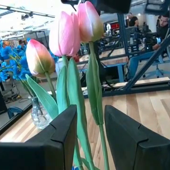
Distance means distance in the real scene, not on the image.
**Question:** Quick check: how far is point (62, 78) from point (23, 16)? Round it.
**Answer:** The distance is about 199 inches.

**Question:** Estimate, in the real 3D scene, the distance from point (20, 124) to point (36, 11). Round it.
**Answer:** That's roughly 181 inches.

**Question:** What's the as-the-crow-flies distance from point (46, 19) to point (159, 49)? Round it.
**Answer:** roughly 185 inches

